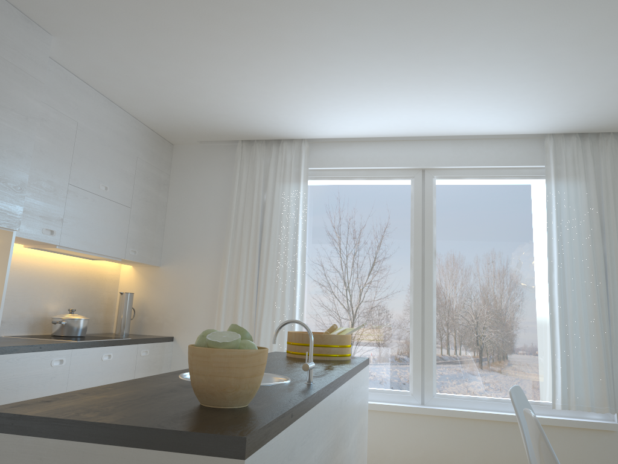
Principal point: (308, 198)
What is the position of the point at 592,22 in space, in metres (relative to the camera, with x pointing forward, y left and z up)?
(2.71, -1.44, 0.89)

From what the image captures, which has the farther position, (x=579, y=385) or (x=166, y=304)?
(x=166, y=304)

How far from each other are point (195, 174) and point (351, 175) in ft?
4.74

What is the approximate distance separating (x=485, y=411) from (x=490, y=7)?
9.69 feet

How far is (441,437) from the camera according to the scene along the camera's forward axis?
13.3 feet

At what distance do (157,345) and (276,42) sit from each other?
2687mm

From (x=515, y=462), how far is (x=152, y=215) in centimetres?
347

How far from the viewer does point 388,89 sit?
11.9 feet

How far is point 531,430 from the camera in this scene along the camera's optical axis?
1.82 m

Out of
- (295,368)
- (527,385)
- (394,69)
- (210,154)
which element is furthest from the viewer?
(210,154)

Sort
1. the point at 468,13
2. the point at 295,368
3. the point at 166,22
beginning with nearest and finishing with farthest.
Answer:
the point at 295,368 < the point at 468,13 < the point at 166,22

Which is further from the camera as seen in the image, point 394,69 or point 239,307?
point 239,307

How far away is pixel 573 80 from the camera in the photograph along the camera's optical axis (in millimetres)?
3346

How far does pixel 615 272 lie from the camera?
399cm

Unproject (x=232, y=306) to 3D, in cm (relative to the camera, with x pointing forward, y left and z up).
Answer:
(453, 65, -91)

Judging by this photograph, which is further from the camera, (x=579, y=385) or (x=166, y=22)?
(x=579, y=385)

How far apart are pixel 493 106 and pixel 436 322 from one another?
1761mm

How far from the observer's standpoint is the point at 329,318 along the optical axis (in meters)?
4.51

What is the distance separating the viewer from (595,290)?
395cm

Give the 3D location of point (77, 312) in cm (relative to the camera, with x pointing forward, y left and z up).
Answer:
(429, 186, -92)

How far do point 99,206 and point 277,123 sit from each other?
1.51 meters

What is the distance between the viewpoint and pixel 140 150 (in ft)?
14.7

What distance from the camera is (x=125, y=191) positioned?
168 inches
